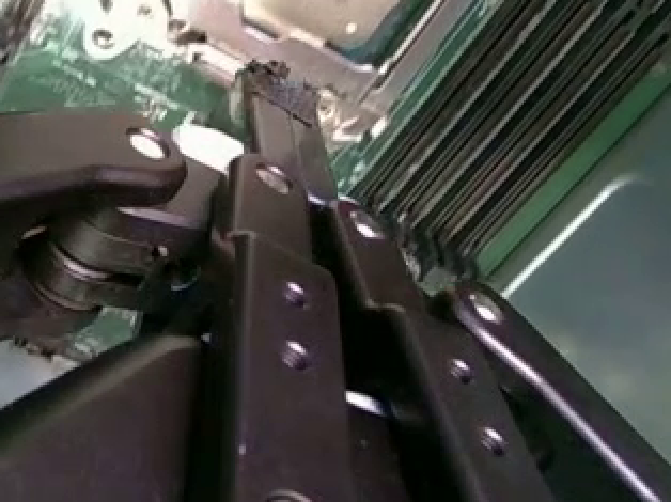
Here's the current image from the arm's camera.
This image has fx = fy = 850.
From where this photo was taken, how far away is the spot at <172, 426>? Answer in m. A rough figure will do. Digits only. 0.08
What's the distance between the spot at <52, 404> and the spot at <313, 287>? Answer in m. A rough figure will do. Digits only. 0.04
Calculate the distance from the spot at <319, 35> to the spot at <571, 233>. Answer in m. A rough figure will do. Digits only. 0.08
